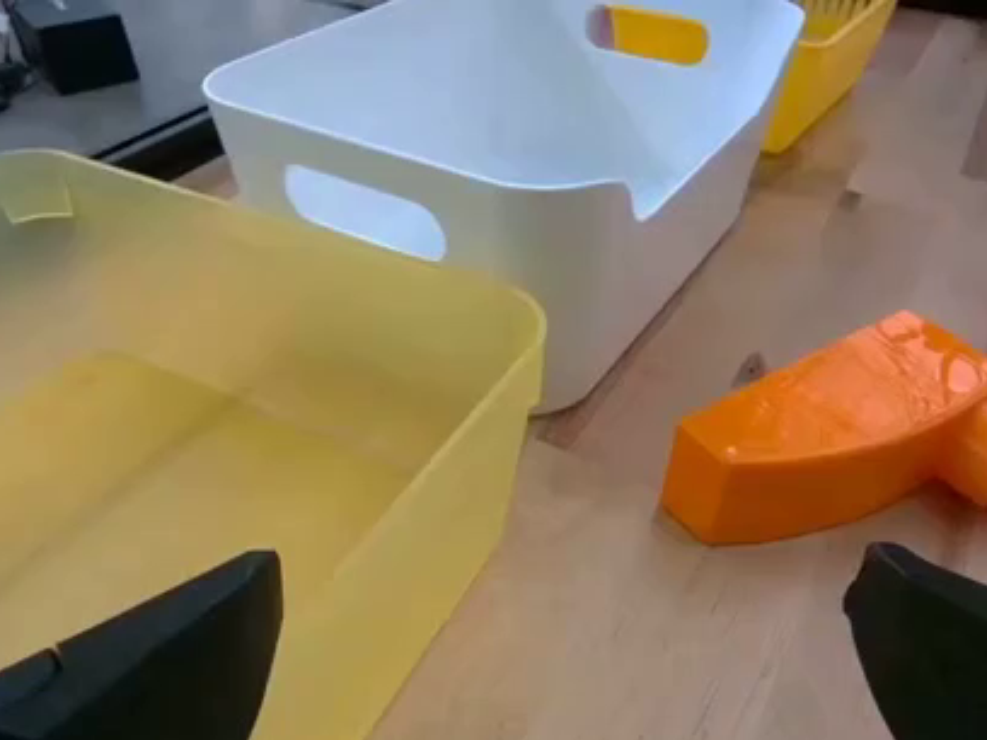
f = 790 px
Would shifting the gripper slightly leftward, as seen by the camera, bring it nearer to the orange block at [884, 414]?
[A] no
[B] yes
[A] no

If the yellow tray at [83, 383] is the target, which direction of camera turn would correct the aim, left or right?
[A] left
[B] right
[A] left

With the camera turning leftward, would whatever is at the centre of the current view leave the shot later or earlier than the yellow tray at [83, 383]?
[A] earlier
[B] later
[A] earlier

